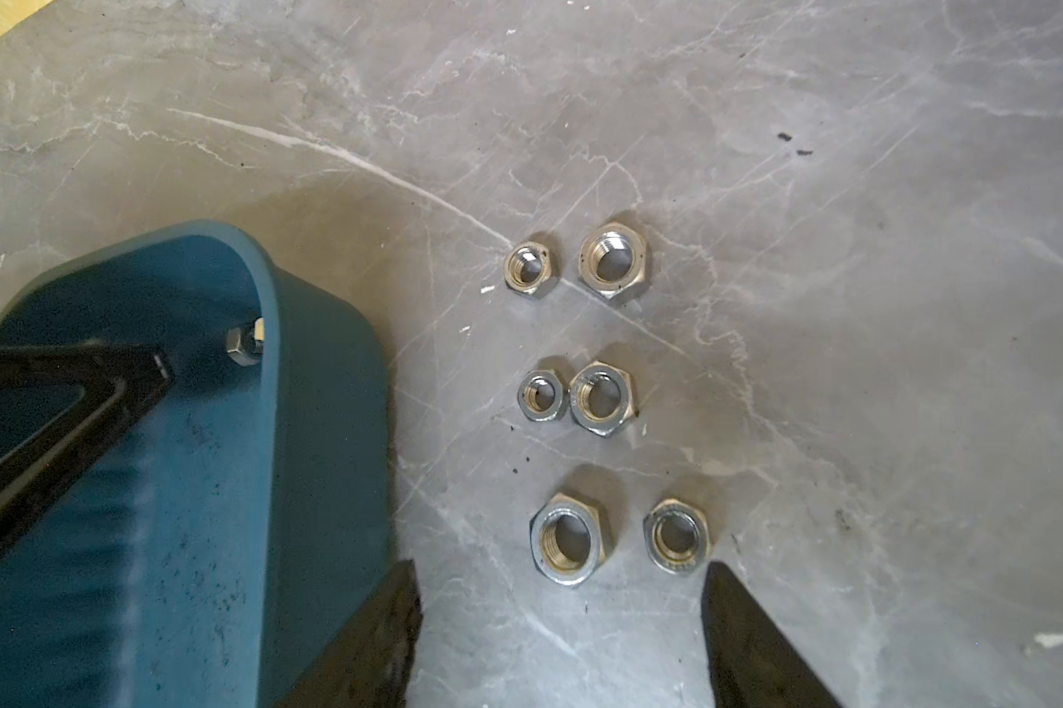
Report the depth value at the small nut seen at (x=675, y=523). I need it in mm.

Around 146 mm.

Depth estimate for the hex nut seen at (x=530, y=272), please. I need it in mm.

Around 184 mm.

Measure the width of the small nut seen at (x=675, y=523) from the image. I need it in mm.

Around 19 mm.

